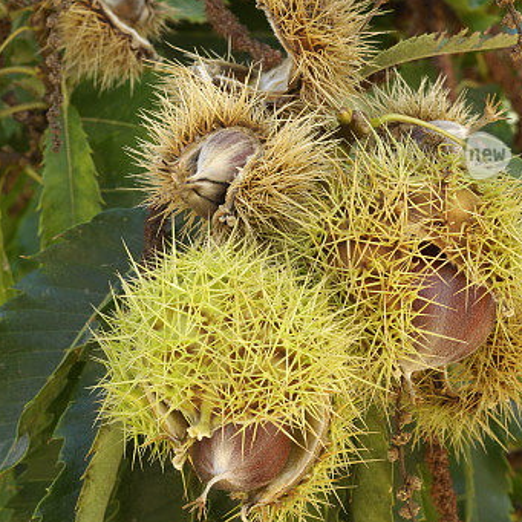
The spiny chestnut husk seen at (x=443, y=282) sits 13 inches from the camera.
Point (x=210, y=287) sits 12 inches from the camera.
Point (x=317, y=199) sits 13 inches from the camera.
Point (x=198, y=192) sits 13 inches from the camera.
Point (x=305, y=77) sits 14 inches from the camera.
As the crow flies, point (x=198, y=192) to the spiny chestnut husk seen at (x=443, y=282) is 2 inches.
